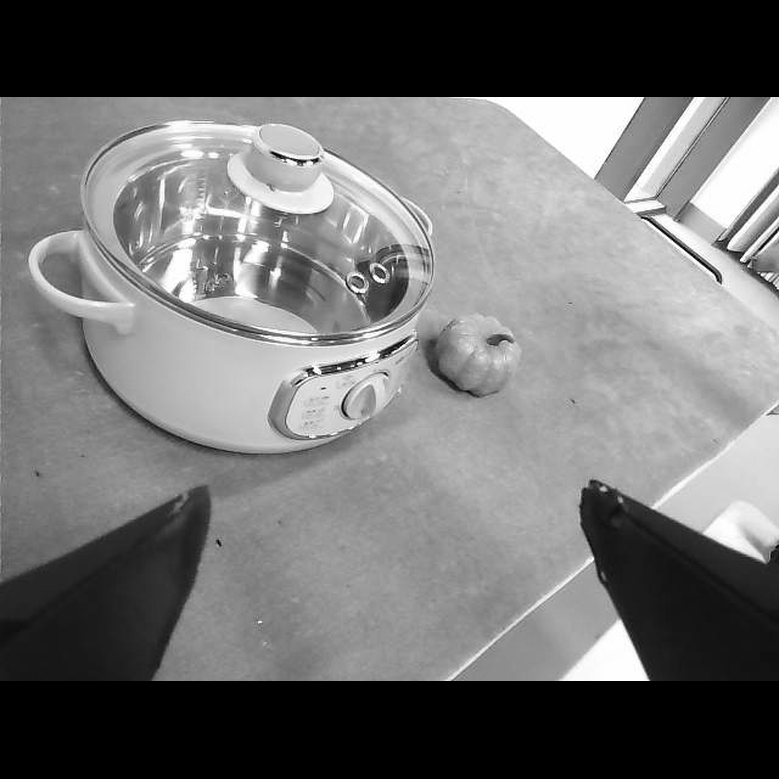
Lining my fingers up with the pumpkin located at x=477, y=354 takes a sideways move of 0.074 m right.
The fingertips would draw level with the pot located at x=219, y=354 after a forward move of 0.196 m.
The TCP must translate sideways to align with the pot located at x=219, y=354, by 0.105 m left.
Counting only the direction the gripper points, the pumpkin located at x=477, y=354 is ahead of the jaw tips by 0.379 m.
